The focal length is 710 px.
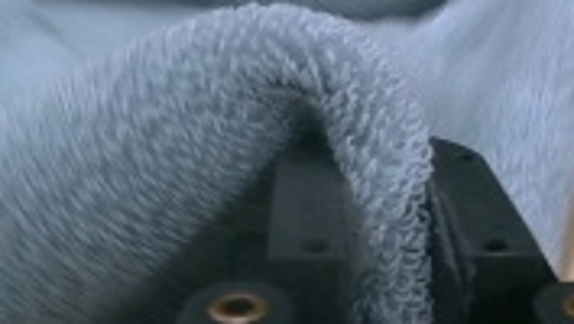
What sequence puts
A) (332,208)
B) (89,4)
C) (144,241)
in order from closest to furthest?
(332,208) < (144,241) < (89,4)

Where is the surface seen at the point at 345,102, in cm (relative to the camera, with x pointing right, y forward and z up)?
(0.8, 9.3, 0.8)

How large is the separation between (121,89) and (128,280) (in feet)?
0.10

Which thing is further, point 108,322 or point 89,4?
point 89,4

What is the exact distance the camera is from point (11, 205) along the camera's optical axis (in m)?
0.10

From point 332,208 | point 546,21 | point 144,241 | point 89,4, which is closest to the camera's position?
point 332,208

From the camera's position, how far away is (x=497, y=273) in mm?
73

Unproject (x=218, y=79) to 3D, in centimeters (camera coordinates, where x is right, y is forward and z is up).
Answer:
(-0.9, 9.5, 1.1)

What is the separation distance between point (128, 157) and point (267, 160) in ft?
0.06

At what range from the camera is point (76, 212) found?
101 millimetres

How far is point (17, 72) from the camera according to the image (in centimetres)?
20.7

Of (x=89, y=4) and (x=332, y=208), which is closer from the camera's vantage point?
(x=332, y=208)

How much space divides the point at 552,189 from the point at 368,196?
2.21 inches

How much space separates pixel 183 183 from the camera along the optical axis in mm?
99

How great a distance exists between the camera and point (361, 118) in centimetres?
9.2

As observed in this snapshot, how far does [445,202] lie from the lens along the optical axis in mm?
86

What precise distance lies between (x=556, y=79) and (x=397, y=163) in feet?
0.25

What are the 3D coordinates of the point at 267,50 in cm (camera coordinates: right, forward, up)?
(-0.3, 9.4, 1.5)

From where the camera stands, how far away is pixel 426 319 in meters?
0.09

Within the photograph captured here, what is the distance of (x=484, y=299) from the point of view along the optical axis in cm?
7.3

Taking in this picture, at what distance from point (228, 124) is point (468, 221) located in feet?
0.11
